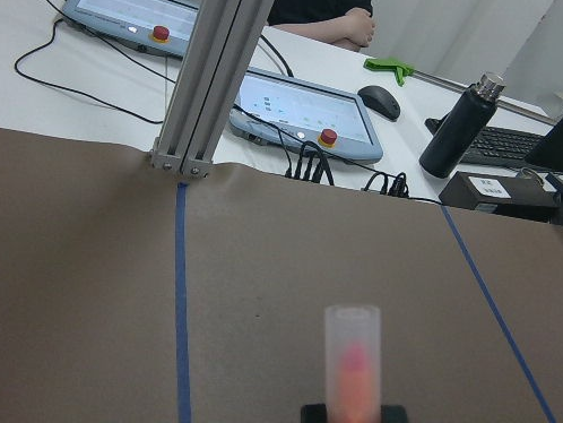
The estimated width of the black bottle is 0.07 meters.
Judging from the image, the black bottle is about 0.23 meters long.
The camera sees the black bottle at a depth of 0.99 meters.
